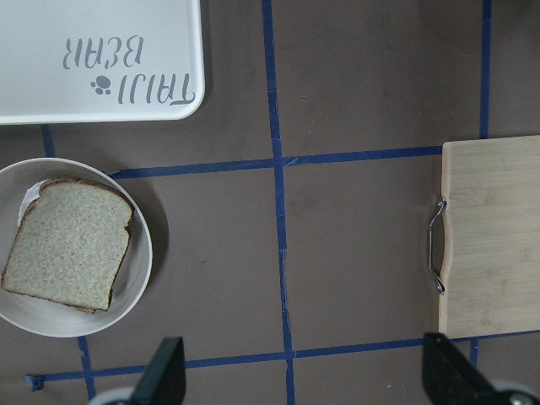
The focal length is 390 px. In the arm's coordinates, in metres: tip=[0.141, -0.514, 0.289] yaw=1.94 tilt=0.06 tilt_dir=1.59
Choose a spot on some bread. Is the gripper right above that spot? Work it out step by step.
Bread: at (72, 240)
Going straight down, the gripper lands at: (267, 219)
Offset right in the image: about -0.201 m
Offset up in the image: about -0.008 m
Image right, in the arm's axes = (cos(yaw), sin(yaw)) = (cos(1.94), sin(1.94)) = (-0.361, 0.933)
Image up, in the arm's axes = (-sin(yaw), cos(yaw)) = (-0.933, -0.361)
Move = offset right * image right + offset up * image up = -0.201 * (-0.361, 0.933) + (-0.008) * (-0.933, -0.361) = (0.080, -0.185) m
Target = tip + move = (0.141, -0.514) + (0.080, -0.185) = (0.221, -0.699) m
Distance to move = sqrt(0.080^2 + (-0.185)^2) = 0.202 m
Lined up (within 0.02 m)? 0.202 >= 0.02, so no
